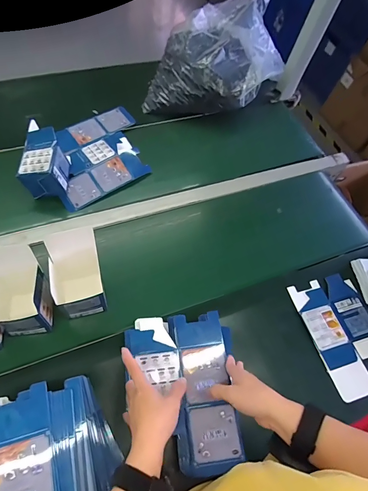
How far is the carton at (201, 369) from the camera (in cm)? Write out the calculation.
Edges: (168, 317), (234, 467)
Actual size ≈ 26.7 cm
Size in pixels = √((234 - 168)² + (467 - 317)²) = 164 px
Focal length ≈ 300 px
Distance = focal length · actual size / size in pixels = 300 · 26.7 / 164 = 48.8 cm
